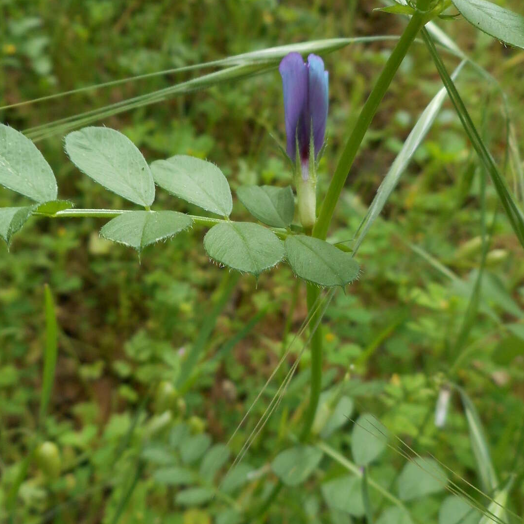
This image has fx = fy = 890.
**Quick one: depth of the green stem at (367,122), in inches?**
around 4.6 in

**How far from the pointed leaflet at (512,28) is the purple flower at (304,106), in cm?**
around 3.3 cm

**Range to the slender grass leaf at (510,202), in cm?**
around 11.1 cm

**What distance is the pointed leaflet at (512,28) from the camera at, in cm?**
around 10.8 cm

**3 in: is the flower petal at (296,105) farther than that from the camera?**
yes

